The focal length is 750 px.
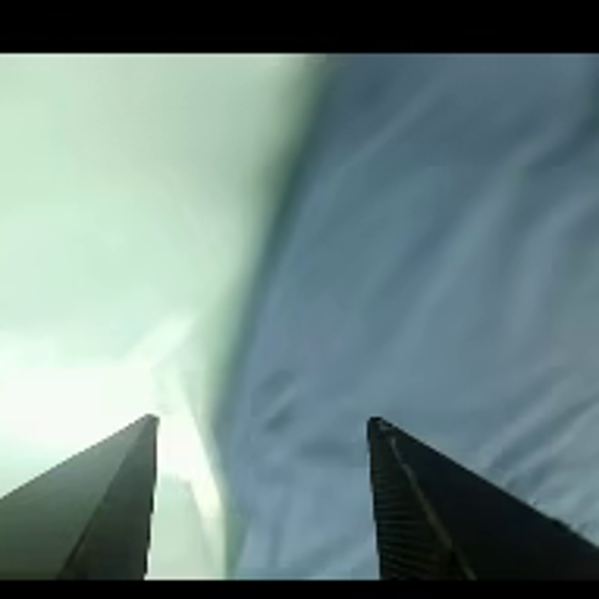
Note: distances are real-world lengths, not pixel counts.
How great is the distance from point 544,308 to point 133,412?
0.606 feet

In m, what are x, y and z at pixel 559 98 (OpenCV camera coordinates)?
(0.091, -0.070, 0.269)

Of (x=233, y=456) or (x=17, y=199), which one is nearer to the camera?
(x=17, y=199)

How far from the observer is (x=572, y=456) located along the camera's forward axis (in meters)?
0.424

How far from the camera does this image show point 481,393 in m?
0.342

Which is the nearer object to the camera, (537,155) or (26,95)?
(26,95)

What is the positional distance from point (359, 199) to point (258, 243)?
0.121 ft

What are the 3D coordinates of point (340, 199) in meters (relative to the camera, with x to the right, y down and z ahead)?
(0.013, -0.032, 0.240)

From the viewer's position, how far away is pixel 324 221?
0.242 m

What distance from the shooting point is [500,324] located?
1.051ft

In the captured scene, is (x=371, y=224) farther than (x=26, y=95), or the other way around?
(x=371, y=224)

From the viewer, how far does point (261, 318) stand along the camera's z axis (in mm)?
250

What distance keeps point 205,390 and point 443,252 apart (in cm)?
10.1

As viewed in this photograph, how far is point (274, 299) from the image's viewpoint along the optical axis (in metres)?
0.248

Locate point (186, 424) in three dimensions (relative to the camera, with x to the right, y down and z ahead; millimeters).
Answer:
(-39, 44, 260)

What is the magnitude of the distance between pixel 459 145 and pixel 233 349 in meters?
0.102

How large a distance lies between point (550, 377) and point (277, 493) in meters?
0.147

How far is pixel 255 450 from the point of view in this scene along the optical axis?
286mm

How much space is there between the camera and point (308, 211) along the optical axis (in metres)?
0.236

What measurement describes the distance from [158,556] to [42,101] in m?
0.186

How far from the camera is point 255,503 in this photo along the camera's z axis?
304 millimetres
